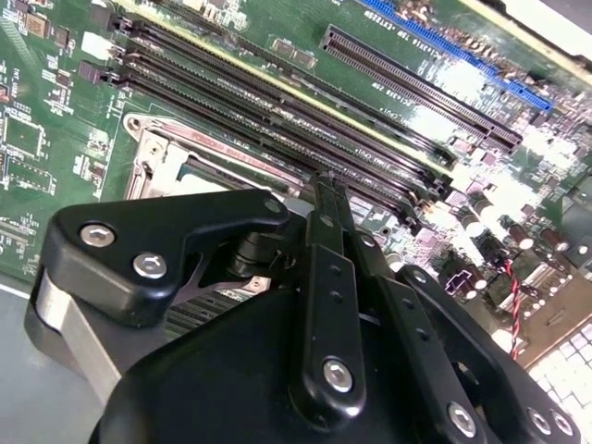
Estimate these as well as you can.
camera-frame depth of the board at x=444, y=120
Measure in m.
0.152
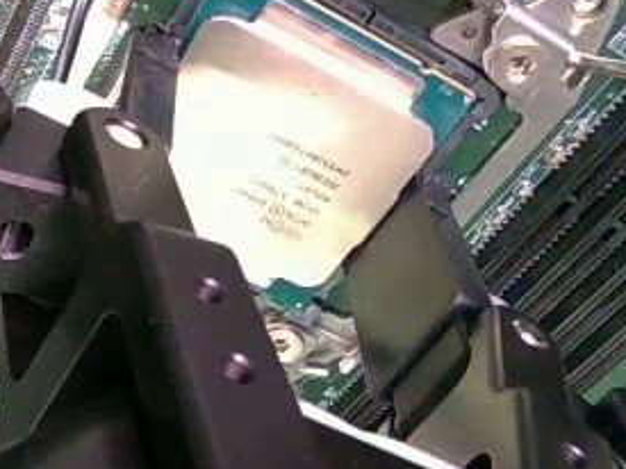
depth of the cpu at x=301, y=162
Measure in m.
0.147
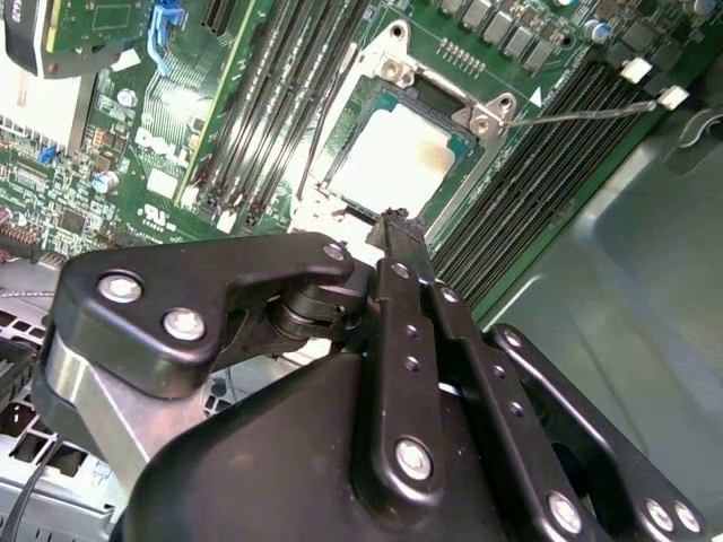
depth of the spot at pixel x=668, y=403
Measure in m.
0.139
